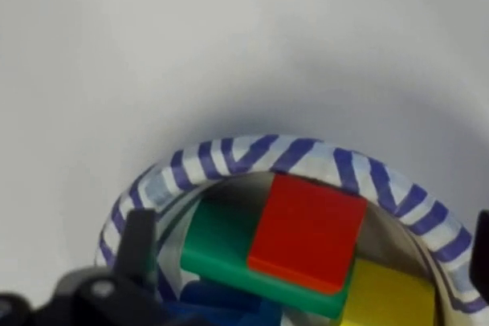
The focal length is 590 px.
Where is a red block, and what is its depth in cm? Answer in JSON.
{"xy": [306, 235], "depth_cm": 19.2}
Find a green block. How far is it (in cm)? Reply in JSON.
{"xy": [220, 233], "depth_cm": 21.7}
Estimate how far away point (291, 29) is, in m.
0.206
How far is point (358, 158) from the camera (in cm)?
17.8
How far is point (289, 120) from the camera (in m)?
0.219
